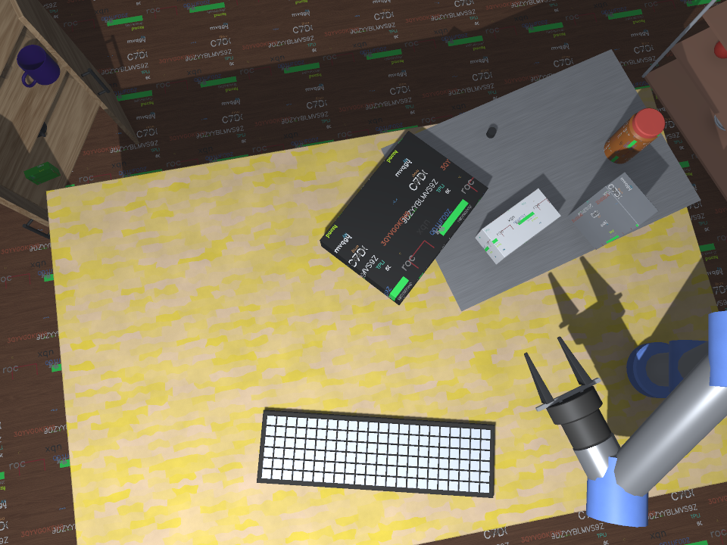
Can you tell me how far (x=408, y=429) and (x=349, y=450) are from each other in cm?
11.5

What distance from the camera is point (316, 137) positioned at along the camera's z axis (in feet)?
6.981

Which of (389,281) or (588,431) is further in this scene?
(389,281)

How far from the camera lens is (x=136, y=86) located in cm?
216.0

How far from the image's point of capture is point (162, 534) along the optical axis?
3.417 ft

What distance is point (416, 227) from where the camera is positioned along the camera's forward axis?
1098 mm

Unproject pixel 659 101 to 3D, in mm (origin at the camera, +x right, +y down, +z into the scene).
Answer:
(1118, -648, 2167)

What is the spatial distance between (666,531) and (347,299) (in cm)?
150.1

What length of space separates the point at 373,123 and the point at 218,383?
133.6 cm

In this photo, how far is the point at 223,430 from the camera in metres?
1.077

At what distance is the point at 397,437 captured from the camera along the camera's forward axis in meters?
1.063

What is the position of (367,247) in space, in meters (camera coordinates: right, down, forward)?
(0.008, -0.048, 1.090)

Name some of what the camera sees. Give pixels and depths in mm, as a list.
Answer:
- box [403,217]: 1101 mm

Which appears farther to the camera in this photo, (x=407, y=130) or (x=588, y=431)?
(x=407, y=130)

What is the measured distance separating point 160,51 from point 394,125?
942mm

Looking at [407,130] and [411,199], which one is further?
[407,130]

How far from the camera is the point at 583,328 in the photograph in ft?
3.668

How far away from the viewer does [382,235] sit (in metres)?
1.094
